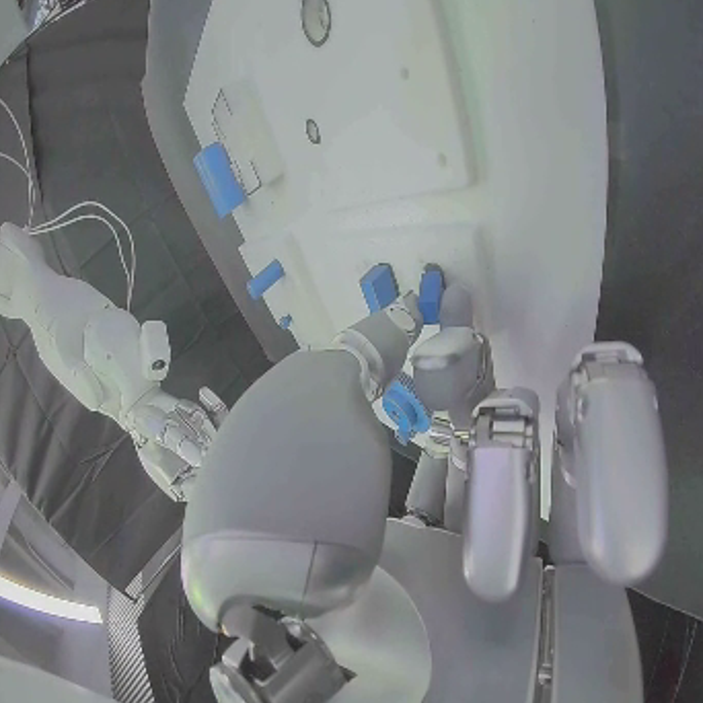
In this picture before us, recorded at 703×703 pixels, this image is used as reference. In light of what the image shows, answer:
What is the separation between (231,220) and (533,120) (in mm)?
411

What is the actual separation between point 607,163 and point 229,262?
23.25 inches

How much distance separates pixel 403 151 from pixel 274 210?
17.4 centimetres

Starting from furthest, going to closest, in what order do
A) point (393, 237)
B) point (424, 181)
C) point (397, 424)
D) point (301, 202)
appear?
point (397, 424) > point (301, 202) > point (393, 237) > point (424, 181)

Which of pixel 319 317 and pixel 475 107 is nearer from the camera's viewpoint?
pixel 475 107

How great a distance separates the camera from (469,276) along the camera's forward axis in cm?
12.0

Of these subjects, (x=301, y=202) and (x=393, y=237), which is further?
(x=301, y=202)

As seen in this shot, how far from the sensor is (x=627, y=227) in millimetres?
62

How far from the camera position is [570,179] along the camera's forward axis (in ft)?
0.23

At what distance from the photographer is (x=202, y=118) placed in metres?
0.26

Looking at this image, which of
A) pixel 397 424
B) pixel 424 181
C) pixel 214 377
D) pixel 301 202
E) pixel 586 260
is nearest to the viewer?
pixel 586 260

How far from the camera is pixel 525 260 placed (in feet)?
0.33

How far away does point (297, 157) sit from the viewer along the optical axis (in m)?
0.17

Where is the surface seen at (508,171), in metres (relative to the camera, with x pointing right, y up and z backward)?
(0.057, 0.055, -0.085)

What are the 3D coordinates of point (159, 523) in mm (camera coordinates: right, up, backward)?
(-941, -630, -1072)

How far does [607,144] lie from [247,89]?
21.8 cm

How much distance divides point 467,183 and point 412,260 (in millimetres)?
51

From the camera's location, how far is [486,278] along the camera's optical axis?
11.8 centimetres

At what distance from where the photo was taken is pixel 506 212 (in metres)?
0.10

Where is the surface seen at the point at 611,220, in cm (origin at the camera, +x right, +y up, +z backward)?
(8.8, 3.8, -6.5)

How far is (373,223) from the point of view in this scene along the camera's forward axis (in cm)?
15.8

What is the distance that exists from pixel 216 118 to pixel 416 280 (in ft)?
0.67

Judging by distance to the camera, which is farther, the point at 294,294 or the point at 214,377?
the point at 214,377
